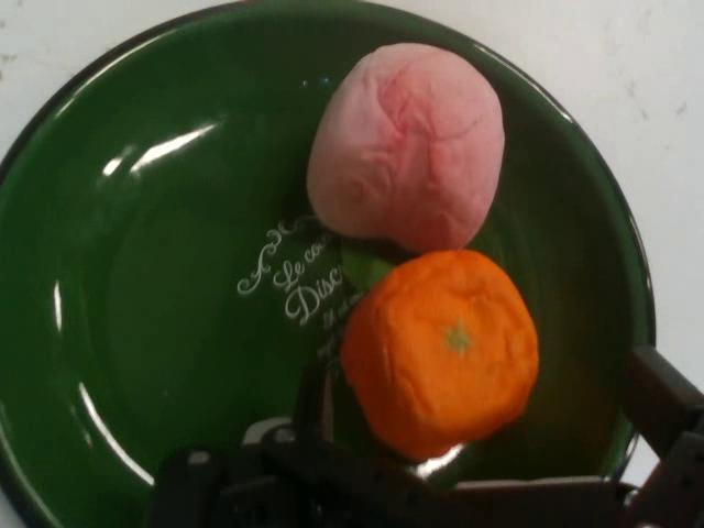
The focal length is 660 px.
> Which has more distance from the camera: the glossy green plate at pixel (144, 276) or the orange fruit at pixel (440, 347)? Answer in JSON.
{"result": "glossy green plate"}
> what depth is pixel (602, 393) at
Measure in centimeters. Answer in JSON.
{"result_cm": 22.3}
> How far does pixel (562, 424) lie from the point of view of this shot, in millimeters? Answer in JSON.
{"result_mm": 225}
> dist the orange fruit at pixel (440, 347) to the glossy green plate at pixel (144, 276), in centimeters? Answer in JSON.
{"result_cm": 11.1}
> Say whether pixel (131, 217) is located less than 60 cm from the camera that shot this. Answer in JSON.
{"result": true}
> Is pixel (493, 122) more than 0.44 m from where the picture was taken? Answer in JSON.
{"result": false}
